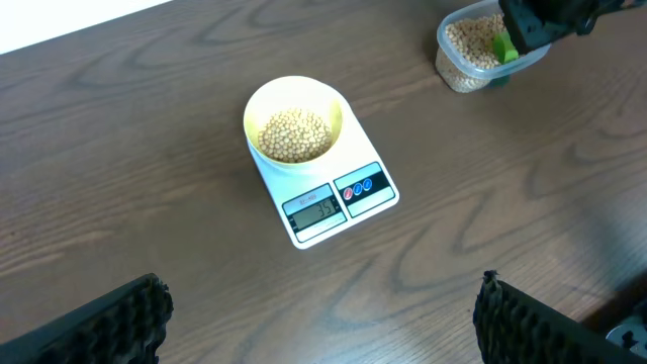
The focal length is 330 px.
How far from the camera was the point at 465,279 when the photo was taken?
0.412 meters

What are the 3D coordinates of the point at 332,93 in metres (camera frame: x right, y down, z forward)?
(0.007, -0.108, 0.399)

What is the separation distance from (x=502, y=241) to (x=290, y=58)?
0.409 m

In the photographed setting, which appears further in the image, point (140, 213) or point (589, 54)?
point (589, 54)

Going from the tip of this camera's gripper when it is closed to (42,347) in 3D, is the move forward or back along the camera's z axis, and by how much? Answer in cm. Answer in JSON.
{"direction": "back", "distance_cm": 3.8}

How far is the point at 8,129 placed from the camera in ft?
1.486

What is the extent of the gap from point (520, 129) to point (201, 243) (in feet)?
1.588

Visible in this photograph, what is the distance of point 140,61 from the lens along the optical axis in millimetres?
505

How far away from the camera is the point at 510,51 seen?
1.477 feet

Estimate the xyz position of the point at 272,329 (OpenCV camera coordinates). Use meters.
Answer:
(-0.062, 0.171, 0.381)

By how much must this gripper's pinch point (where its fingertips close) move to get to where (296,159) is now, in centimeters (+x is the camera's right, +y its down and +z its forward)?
(-3.5, -6.2, 31.2)

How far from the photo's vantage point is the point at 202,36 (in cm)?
52.7

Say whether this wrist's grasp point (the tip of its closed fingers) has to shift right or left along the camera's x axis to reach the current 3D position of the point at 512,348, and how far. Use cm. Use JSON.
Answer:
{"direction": "right", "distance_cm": 4.8}

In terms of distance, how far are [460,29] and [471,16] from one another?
0.035 meters

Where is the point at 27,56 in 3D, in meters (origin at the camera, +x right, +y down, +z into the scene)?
(-0.455, -0.193, 0.497)

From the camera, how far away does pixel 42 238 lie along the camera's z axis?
1.322 ft

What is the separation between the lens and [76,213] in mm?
416

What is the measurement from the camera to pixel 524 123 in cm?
49.9

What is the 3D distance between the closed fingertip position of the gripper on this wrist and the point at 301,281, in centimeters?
31.9

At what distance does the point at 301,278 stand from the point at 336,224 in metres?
0.078

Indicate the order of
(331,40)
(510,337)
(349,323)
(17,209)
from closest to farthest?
(510,337) < (349,323) < (17,209) < (331,40)

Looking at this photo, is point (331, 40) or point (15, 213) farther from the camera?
point (331, 40)

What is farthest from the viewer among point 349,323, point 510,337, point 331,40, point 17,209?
point 331,40

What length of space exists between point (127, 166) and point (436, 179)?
42.3 cm

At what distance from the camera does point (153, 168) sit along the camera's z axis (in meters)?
0.444

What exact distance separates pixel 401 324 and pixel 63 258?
41.8 centimetres
